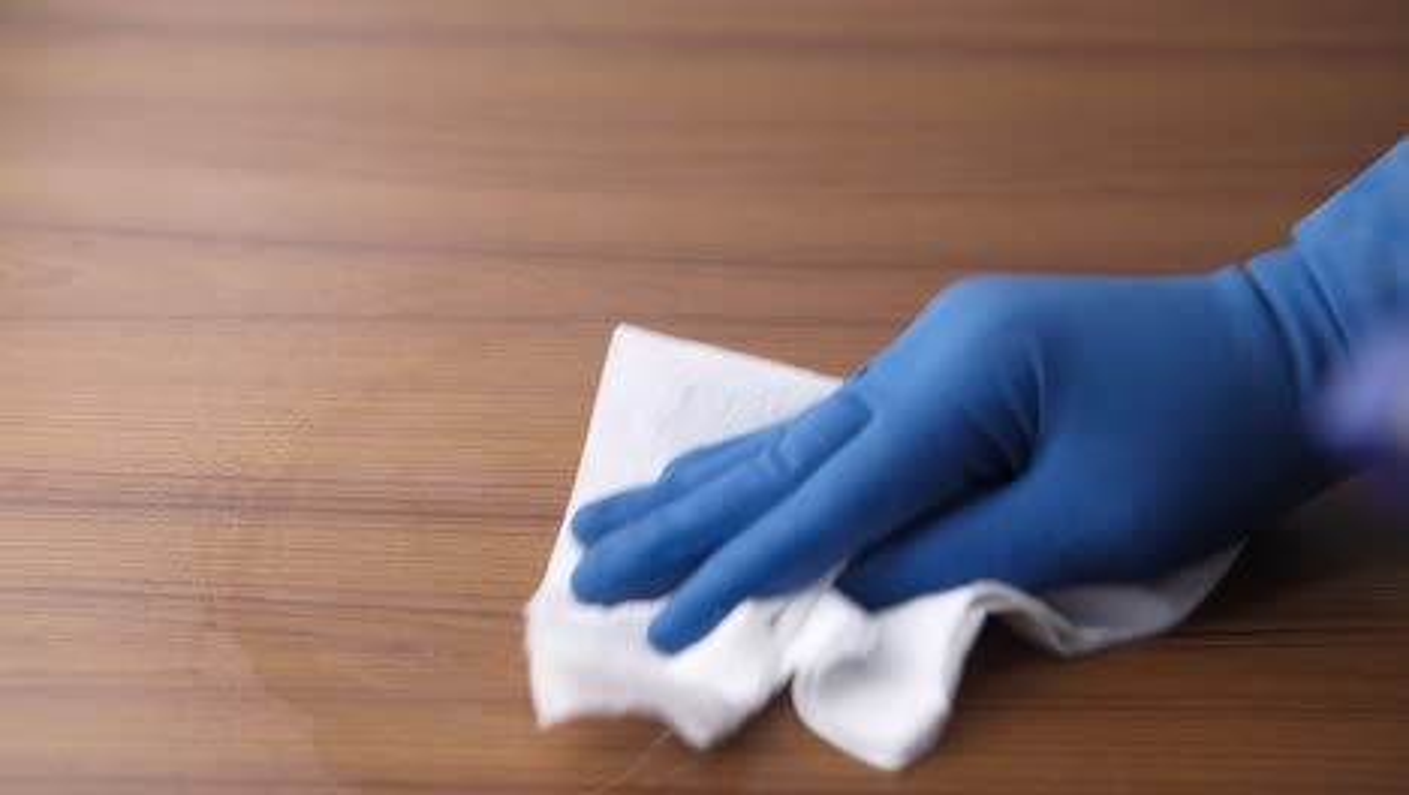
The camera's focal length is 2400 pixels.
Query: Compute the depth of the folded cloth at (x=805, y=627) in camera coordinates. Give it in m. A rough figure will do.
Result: 0.56
